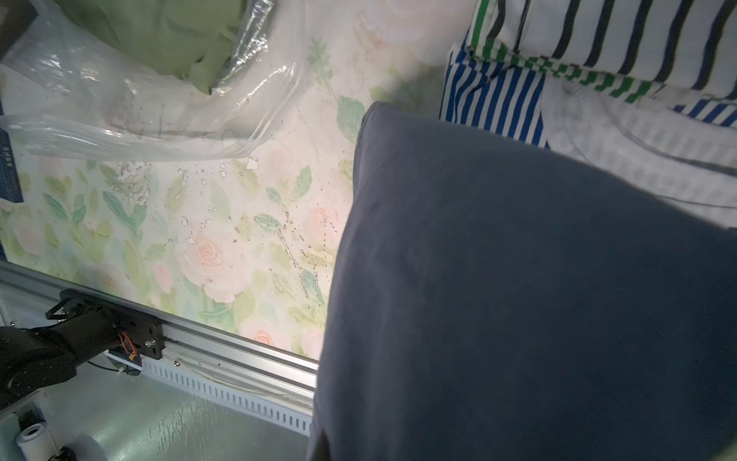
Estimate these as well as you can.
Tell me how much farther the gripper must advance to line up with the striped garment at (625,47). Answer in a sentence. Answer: The along-axis distance from the fingertips to the striped garment at (625,47) works out to 11.2 centimetres.
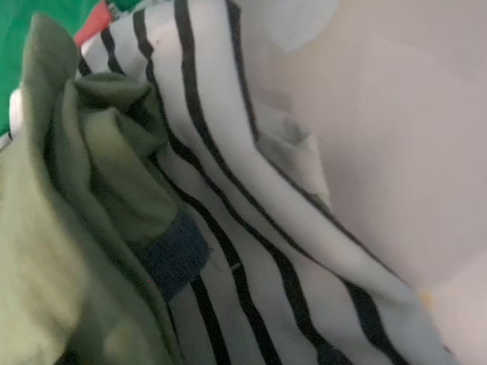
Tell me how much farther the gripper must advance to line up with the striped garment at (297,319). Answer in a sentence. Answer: The along-axis distance from the fingertips to the striped garment at (297,319) works out to 1.3 centimetres.
